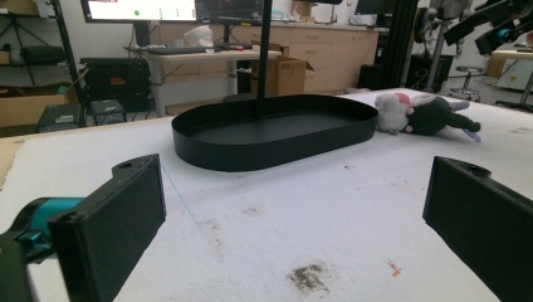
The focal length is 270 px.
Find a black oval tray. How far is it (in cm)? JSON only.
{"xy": [245, 135], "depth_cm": 36.9}
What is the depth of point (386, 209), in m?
0.227
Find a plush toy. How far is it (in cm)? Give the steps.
Pixel: (419, 116)
Endpoints: (426, 133), (430, 94)
Apparent size = sqrt((430 - 426)**2 + (133 - 94)**2) = 39 px
Physical size ~ 5.5 cm
Depth = focal length * physical size / apparent size = 270 * 5.5 / 39 = 38.1 cm
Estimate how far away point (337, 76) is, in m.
3.146
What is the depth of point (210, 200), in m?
0.231
